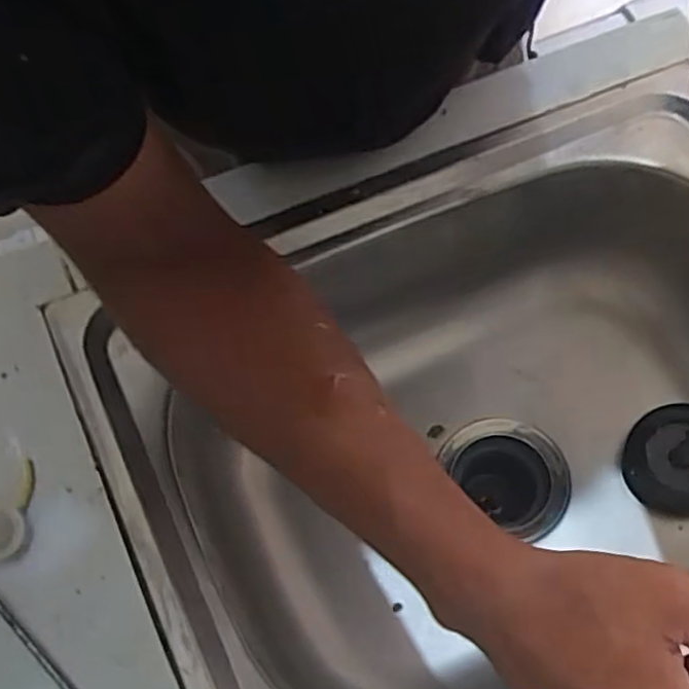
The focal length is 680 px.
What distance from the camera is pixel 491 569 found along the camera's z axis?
25.6 cm

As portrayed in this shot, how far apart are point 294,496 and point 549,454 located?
0.209 meters

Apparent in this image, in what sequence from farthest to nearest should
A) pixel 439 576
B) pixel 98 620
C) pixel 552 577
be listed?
pixel 98 620, pixel 439 576, pixel 552 577

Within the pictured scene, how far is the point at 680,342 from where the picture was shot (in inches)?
20.91

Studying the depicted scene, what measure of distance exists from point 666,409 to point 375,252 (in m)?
0.263

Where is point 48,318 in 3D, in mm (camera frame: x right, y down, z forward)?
(-188, -10, 476)

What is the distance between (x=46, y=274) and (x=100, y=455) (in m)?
0.137

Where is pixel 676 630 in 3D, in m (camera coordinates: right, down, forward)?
(0.126, 0.107, 0.229)

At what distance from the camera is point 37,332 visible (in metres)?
0.472

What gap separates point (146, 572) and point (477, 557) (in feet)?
0.686

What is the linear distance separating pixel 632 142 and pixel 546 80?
0.260ft

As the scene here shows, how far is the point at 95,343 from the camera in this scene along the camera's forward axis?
0.463m

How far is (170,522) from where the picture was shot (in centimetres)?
39.7

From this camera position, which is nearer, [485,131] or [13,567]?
[13,567]

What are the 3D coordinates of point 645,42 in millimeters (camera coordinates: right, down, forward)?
(234, -223, 564)

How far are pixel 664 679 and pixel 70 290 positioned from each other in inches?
16.81

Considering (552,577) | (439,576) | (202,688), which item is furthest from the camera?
(202,688)

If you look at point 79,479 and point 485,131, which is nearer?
point 79,479

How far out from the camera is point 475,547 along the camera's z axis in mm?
263

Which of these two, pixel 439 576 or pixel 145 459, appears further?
pixel 145 459

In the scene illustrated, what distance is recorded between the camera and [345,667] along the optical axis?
42.8 cm

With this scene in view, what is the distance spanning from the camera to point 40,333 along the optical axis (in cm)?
47.1

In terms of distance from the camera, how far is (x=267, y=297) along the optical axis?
0.365 meters
